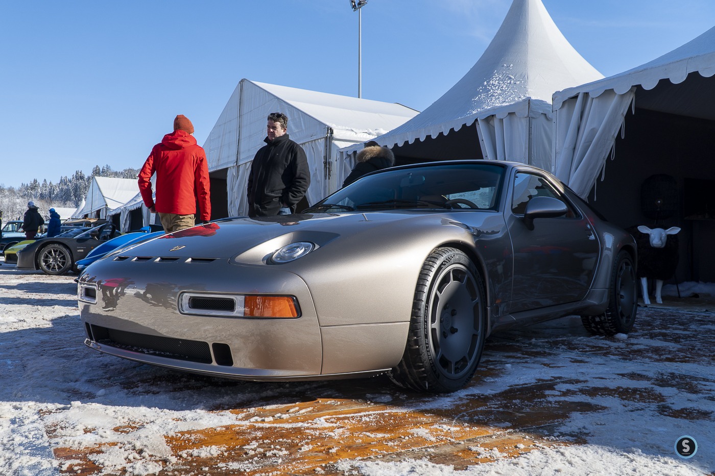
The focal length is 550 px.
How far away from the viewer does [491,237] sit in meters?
2.70

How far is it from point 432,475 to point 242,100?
13.5 metres

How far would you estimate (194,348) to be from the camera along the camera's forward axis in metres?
2.03

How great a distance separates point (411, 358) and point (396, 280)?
1.06ft

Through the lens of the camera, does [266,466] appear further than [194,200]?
No

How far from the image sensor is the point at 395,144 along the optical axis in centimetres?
866

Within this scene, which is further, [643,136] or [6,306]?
[643,136]

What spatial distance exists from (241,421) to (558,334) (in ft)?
9.11

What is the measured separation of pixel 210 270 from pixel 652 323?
419 cm

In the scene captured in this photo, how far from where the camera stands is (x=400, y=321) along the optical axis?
215 cm

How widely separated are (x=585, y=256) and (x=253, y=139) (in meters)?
10.9

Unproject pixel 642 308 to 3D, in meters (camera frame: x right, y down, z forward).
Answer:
(3.13, 0.78, 6.10)

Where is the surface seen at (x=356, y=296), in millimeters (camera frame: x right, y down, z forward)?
(-3, 215, 2049)

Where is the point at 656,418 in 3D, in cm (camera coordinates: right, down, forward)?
(111, 67, 205)

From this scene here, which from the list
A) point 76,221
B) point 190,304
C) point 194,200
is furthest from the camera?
point 76,221

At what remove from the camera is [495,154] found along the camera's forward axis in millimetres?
6680

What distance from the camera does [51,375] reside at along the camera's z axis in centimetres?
260

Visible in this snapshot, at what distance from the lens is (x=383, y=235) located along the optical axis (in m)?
2.24

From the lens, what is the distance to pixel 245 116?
13.7 m

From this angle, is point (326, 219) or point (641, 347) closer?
point (326, 219)

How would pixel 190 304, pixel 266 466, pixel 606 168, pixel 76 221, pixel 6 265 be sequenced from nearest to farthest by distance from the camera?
pixel 266 466 → pixel 190 304 → pixel 606 168 → pixel 6 265 → pixel 76 221

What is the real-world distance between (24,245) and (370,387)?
14.2 metres

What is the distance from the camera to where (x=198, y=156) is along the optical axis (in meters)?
4.70
